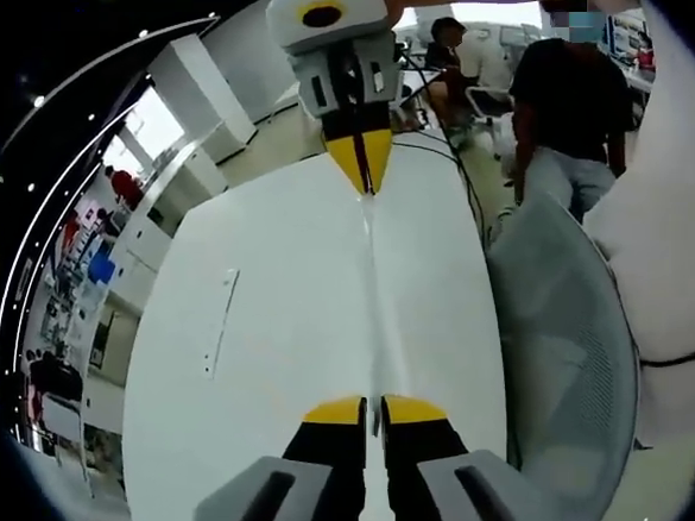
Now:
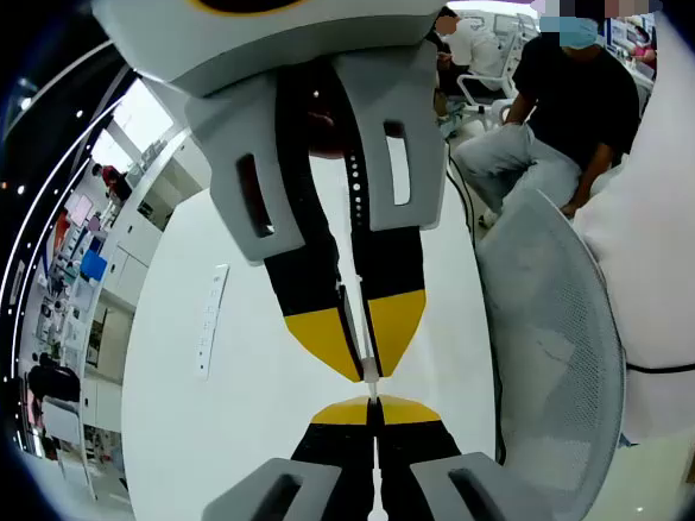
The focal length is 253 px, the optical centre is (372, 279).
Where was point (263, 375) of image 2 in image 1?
[269, 378]
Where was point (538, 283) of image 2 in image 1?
[550, 285]
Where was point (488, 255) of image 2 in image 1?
[499, 259]
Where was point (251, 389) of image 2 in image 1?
[257, 392]
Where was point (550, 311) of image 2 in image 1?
[562, 312]
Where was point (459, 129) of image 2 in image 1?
[468, 140]
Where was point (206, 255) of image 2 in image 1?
[216, 259]
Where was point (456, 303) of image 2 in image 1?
[468, 308]
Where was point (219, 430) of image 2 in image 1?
[222, 432]
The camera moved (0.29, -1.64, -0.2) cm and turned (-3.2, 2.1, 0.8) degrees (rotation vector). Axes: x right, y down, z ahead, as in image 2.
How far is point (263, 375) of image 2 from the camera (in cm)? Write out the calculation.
In image 1: (269, 378)
Lens distortion: too large to triangulate
Depth by eye ≈ 42.1 cm
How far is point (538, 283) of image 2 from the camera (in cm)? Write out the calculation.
In image 1: (550, 285)
Lens distortion: too large to triangulate
Depth by eye ≈ 28.9 cm
